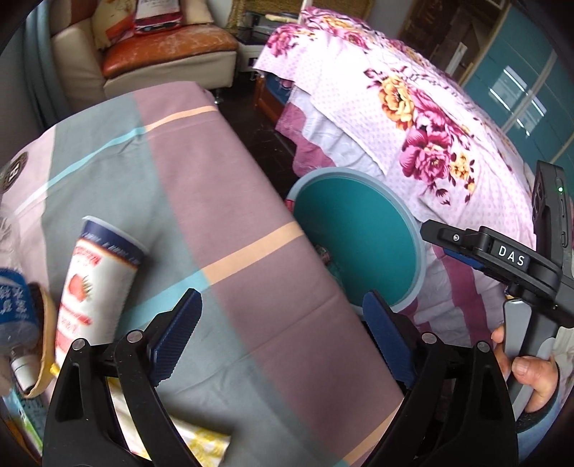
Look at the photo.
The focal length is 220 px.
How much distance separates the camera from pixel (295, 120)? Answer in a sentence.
Looking through the camera, pixel (295, 120) is about 59.9 cm away.
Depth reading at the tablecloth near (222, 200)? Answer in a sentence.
The depth of the tablecloth near (222, 200) is 19.4 cm.
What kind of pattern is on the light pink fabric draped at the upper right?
Large flowers over small dots
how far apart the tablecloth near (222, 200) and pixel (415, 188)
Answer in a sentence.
The tablecloth near (222, 200) and pixel (415, 188) are 36.1 cm apart.
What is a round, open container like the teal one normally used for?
Holding or carrying things
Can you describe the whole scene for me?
A covered table with several containers on its left side stands in a furnished room, with a teal tub beside it and flowery fabric draped behind the tub. A leather-look seat is in the background. A person's hand holds a black gripper device at the right, and its two dark fingers reach in from the bottom.
